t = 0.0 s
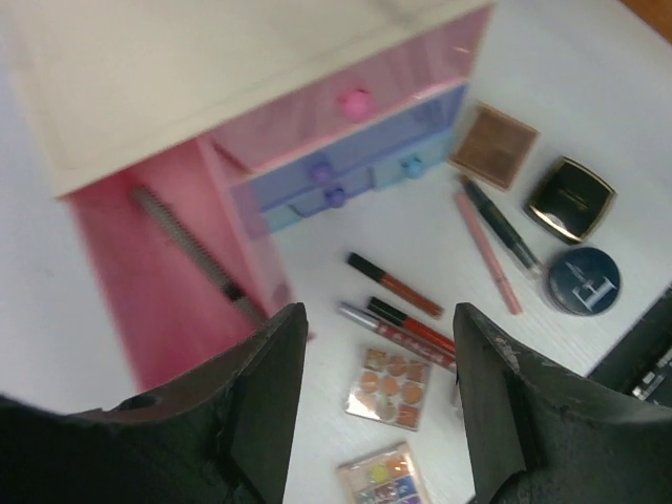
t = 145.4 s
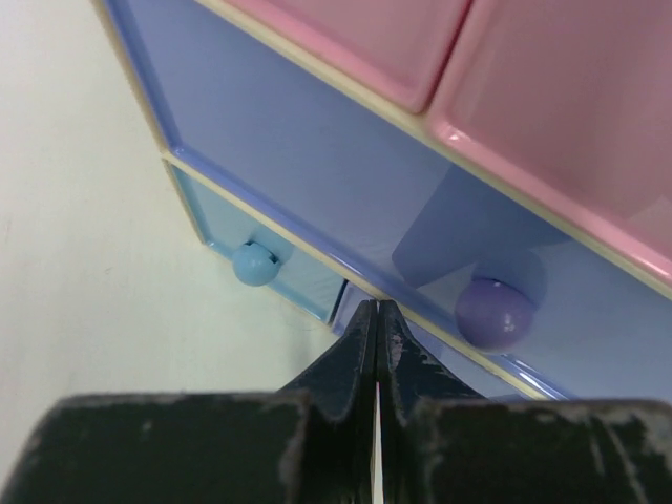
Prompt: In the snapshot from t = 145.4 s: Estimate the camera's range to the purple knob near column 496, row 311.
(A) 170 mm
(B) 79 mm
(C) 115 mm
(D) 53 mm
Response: C

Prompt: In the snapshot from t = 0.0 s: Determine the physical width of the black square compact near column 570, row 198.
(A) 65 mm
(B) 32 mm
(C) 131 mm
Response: A

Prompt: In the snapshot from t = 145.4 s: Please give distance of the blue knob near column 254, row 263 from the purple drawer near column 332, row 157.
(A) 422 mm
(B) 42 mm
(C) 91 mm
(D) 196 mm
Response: C

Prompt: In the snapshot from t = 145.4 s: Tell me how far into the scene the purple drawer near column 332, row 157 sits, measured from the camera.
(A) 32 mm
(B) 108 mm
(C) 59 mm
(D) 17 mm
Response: B

